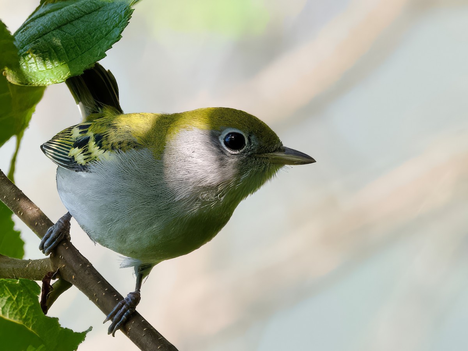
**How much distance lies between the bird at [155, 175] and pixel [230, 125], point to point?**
1.8 cm

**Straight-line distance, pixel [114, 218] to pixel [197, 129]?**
2.5 cm

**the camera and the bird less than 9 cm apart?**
No

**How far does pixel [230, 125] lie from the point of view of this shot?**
13.0 cm

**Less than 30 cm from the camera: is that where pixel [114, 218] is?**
Yes

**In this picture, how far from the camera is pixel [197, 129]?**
13.3 cm

